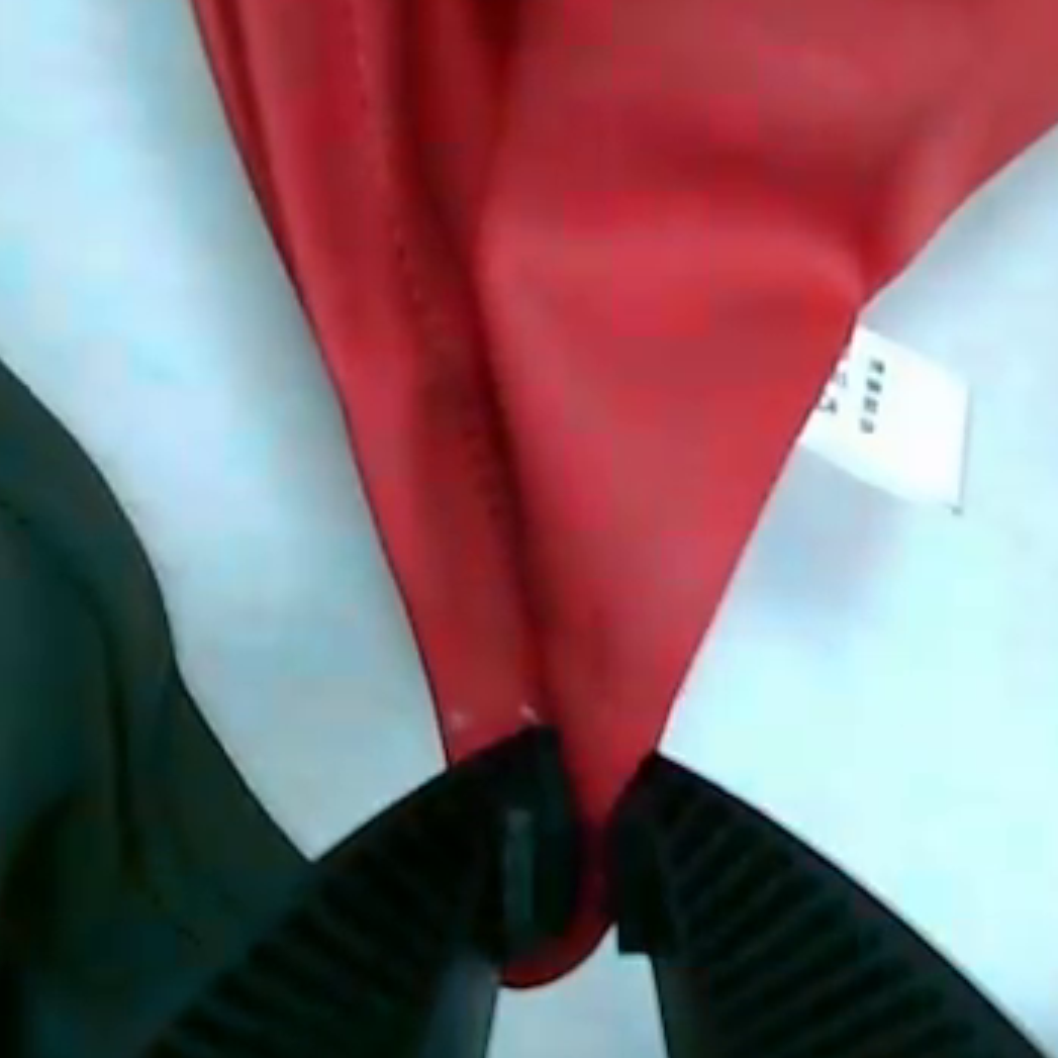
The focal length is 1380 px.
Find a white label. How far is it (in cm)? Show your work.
Position in the image: (889, 416)
Edges: (874, 485), (936, 361)
Size in pixels = sqrt((936 - 874)^2 + (485 - 361)^2) = 139 px
True size: about 1.4 cm
Distance from the camera = focal length * true size / size in pixels = 1380 * 1.4 / 139 = 13.9 cm
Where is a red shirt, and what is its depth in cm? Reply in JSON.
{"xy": [665, 189], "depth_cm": 12.4}
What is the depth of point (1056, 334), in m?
0.137
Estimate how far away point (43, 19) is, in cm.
13.2
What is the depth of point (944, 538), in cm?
14.5
